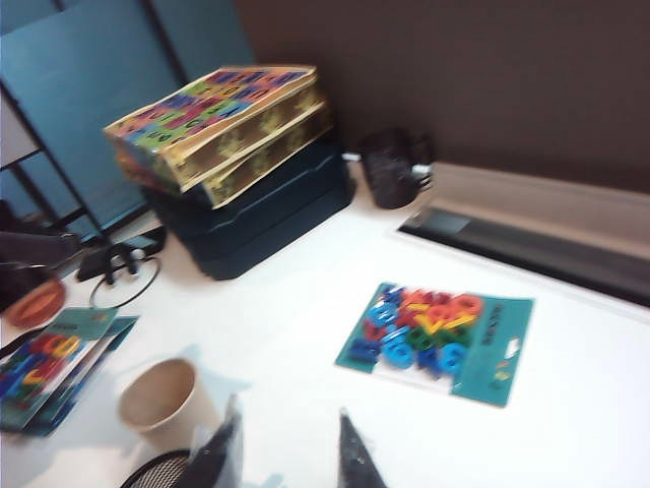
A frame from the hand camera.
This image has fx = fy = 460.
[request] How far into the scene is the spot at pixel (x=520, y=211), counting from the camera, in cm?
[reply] 58.5 centimeters
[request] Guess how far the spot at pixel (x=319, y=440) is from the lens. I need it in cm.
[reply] 42.8 centimeters
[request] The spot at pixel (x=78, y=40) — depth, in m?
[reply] 2.479 meters
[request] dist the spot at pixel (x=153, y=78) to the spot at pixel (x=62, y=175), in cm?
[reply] 82.0 centimeters
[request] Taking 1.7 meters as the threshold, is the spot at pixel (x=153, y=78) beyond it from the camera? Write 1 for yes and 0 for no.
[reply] 1
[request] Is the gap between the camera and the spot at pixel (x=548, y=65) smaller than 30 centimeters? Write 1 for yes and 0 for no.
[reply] 0
